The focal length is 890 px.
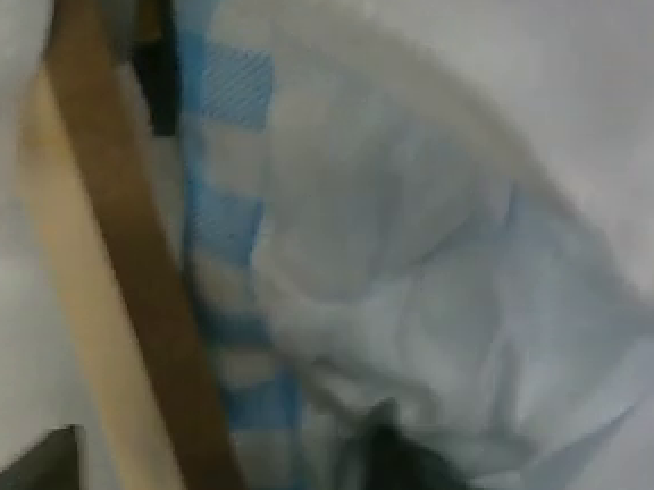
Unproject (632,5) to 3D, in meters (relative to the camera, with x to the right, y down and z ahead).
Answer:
(0.037, -0.029, 0.116)

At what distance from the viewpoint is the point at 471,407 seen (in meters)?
0.126

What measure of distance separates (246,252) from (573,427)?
51 mm

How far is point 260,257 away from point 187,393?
0.070 ft

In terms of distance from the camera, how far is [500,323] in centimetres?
12.6

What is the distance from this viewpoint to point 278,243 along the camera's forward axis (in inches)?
4.79

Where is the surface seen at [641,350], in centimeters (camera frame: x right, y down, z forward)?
(4.2, 1.5, 12.3)

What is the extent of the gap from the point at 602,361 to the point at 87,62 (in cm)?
8.0

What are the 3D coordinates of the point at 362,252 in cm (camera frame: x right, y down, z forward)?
(0.5, 0.1, 12.4)

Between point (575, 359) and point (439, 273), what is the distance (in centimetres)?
2.2

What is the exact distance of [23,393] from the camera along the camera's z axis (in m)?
0.212

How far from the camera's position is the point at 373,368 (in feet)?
0.416

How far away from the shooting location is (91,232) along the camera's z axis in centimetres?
11.5

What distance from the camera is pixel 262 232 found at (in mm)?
121

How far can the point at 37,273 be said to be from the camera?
0.211m

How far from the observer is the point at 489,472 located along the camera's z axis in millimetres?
127

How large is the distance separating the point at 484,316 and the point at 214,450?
0.139 ft
